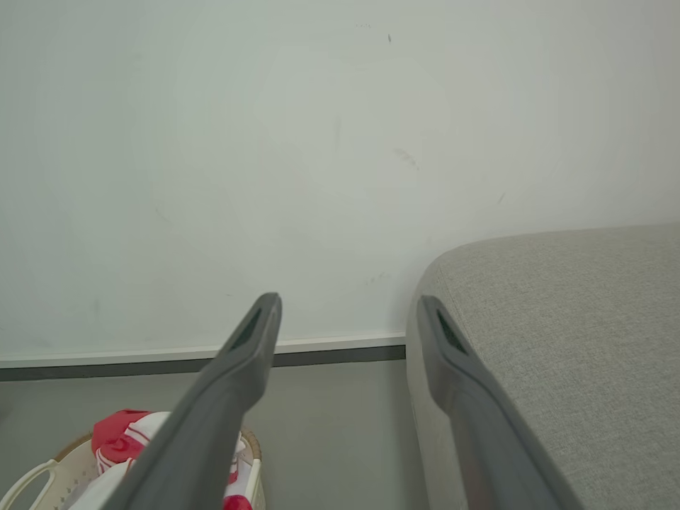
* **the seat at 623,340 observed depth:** 256 mm
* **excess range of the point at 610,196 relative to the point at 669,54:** 100 mm
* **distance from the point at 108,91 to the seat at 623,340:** 713 mm
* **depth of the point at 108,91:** 538 mm
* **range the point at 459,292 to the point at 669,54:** 488 mm
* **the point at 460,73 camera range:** 509 mm
